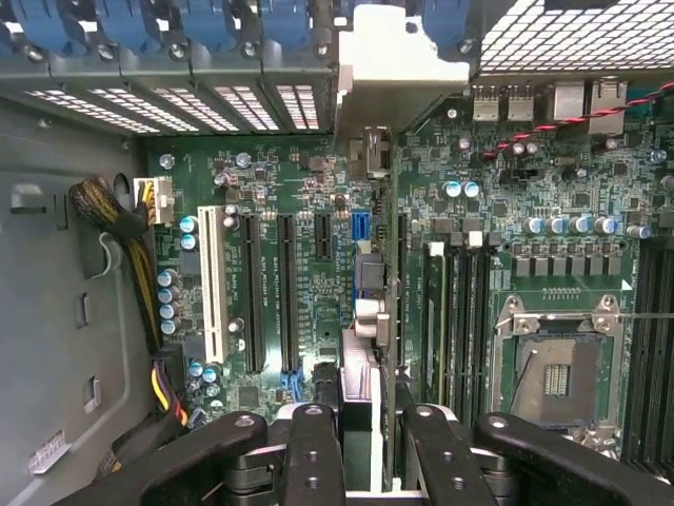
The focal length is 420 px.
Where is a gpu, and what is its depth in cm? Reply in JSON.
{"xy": [382, 158], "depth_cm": 12.3}
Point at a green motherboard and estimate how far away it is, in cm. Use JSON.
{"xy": [316, 179], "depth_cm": 22.9}
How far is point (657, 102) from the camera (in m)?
0.222
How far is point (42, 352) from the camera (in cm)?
15.3
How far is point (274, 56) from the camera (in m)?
0.117
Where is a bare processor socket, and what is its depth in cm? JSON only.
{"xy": [554, 368], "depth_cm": 24.4}
